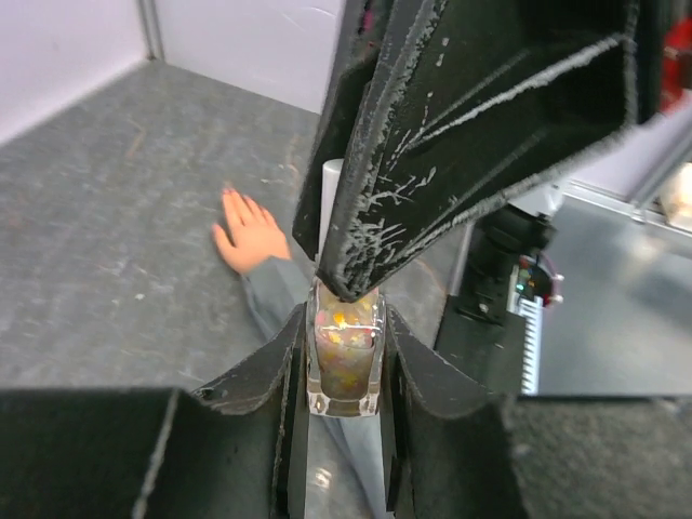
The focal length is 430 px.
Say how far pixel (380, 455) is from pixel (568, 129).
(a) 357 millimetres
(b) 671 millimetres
(a) 357 millimetres
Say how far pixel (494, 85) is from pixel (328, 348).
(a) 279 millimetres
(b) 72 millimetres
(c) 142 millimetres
(b) 72 millimetres
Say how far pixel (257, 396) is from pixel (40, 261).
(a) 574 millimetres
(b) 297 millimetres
(a) 574 millimetres
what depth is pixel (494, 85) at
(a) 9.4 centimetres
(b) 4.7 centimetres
(a) 9.4 centimetres
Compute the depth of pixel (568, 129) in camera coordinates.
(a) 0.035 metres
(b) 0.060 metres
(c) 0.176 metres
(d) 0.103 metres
(d) 0.103 metres
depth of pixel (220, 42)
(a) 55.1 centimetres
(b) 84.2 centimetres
(b) 84.2 centimetres
